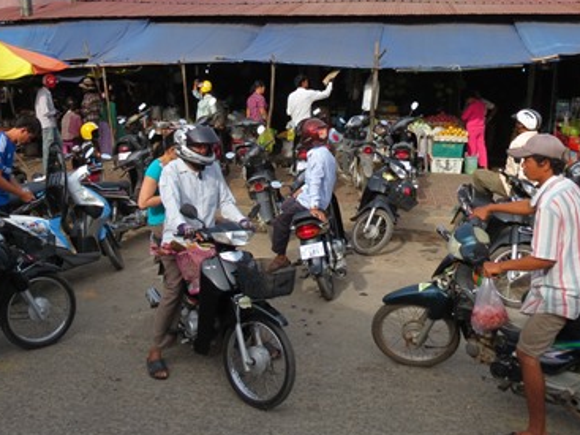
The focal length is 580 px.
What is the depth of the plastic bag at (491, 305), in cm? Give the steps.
Edges: (485, 276), (485, 334)
Real size ≈ 30.6 cm
Size in the image = 334 - 276 = 58 px
Depth = focal length × real size / size in the image = 580 × 30.6 / 58 = 306.0 cm
